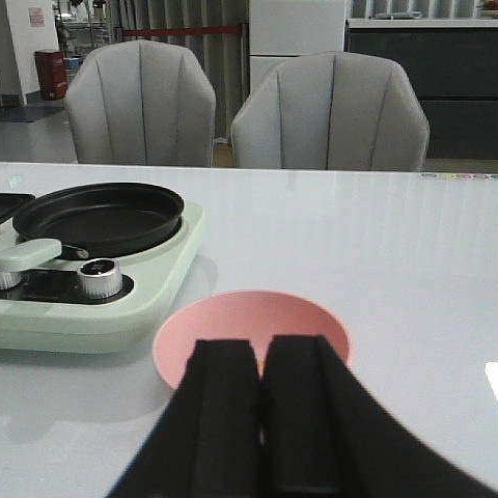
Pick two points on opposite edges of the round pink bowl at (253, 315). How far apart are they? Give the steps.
Real size ≈ 13.0 cm
Edge pixels: (152, 347), (337, 318)
Size in the image = √((337 - 152)² + (347 - 318)²) = 187 px
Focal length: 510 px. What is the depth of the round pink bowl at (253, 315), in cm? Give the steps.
Depth = focal length × real size / size in the image = 510 × 13.0 / 187 = 35.5 cm
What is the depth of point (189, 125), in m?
1.741
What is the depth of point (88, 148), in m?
1.713
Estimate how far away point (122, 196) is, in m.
0.580
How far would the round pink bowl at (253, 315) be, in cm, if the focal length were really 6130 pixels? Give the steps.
Depth = focal length × real size / size in the image = 6130 × 13.0 / 187 = 426.1 cm
